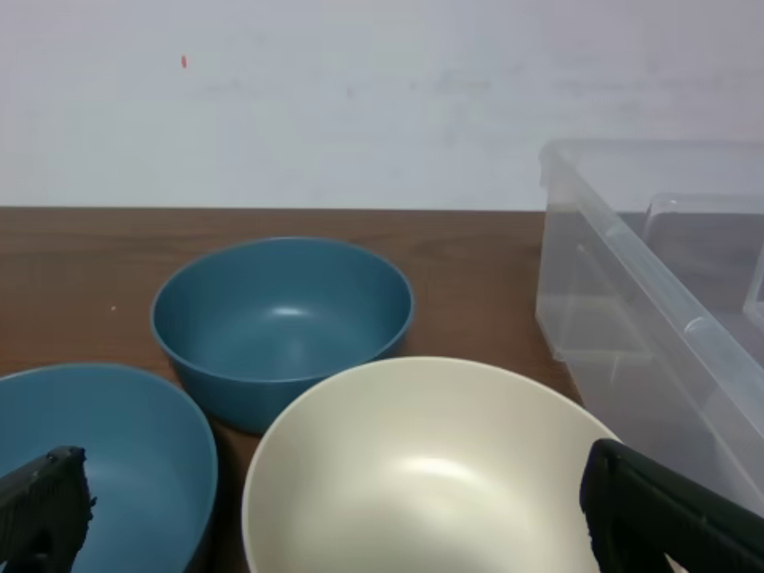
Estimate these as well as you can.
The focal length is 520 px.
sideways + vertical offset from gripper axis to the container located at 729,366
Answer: Right: 132 millimetres, then down: 24 millimetres.
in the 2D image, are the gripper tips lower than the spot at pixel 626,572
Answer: No.
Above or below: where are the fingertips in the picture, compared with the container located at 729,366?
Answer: Below.
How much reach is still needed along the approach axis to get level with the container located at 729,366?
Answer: Around 68 millimetres.
